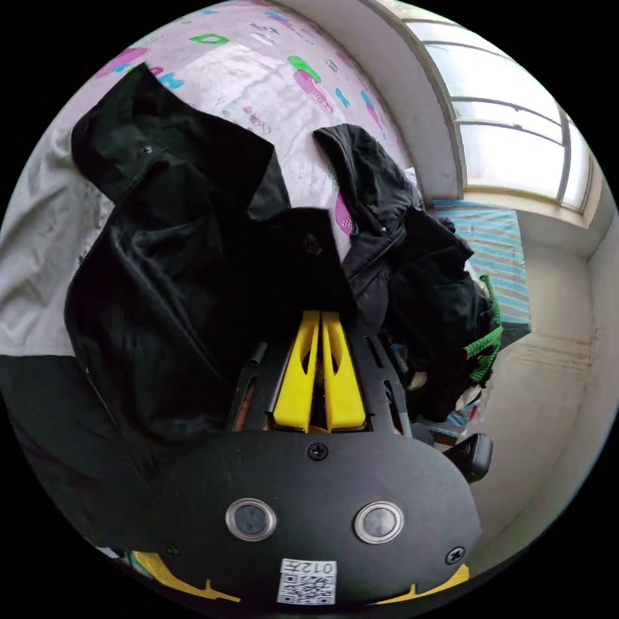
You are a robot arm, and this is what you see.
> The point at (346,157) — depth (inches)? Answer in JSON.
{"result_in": 12.6}
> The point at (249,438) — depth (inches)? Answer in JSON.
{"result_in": 1.9}
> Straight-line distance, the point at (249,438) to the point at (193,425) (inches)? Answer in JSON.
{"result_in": 7.6}
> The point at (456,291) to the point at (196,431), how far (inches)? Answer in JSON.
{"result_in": 26.3}
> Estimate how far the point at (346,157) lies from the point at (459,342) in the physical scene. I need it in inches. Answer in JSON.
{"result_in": 23.9}
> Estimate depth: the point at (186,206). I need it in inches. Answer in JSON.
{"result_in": 6.1}
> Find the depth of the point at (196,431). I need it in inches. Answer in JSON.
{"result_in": 6.5}
